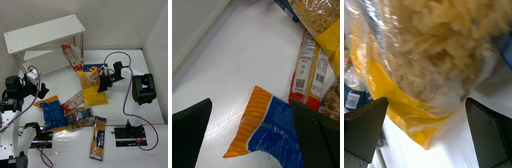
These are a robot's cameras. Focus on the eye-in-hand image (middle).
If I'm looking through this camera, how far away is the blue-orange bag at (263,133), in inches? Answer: Around 10.9 inches.
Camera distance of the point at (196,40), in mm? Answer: Around 352 millimeters.
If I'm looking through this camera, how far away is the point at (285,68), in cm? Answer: Around 39.8 centimeters.
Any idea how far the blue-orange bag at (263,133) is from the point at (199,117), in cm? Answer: Around 18.6 centimeters.
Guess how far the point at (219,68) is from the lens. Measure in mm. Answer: Around 398 millimeters.
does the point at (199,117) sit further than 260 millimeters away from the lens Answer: No.
